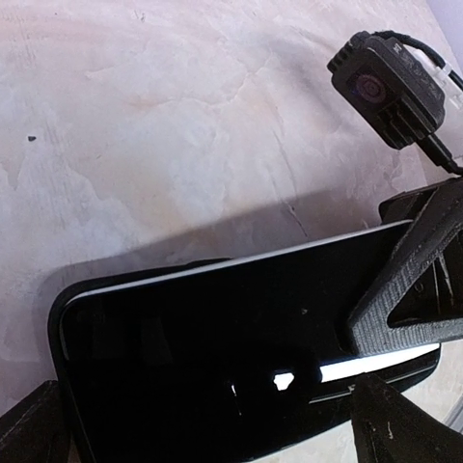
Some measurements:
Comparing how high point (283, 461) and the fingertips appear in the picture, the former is lower.
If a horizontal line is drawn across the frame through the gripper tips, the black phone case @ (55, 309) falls above it.
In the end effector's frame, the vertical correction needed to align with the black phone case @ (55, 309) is 2.3 cm up.
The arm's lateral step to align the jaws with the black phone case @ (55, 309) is 4.8 cm to the left.
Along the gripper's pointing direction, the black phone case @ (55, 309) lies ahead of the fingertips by 1.5 cm.
